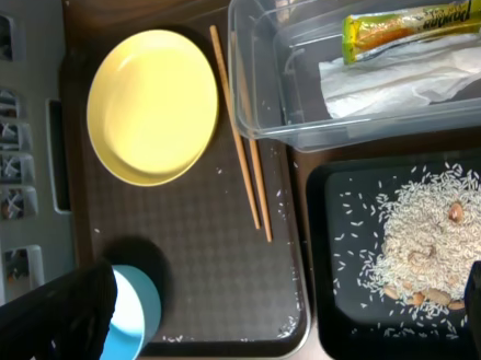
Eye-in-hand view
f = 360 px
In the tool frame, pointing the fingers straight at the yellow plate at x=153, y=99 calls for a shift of 0.166 metres left and 0.041 metres down.
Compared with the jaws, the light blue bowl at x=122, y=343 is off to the left.
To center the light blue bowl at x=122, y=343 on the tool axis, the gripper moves 0.199 metres left and 0.305 metres down.
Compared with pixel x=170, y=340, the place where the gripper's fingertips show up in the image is higher.
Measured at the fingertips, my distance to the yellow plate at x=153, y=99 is 0.397 metres.
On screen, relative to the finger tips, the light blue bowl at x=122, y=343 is lower.
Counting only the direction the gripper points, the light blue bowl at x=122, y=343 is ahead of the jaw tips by 0.222 metres.
